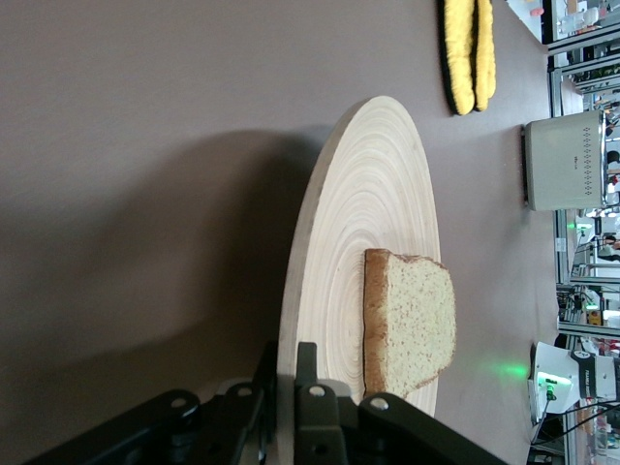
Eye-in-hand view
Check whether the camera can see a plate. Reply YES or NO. YES.
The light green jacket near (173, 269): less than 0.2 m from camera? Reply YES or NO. I'd need a view that shows the light green jacket, and this one doesn't.
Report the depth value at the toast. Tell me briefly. The depth is 0.290 m.
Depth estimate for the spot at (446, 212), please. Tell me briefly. Around 0.523 m.
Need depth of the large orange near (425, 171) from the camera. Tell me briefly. I'd need a view that shows the large orange, and this one doesn't.
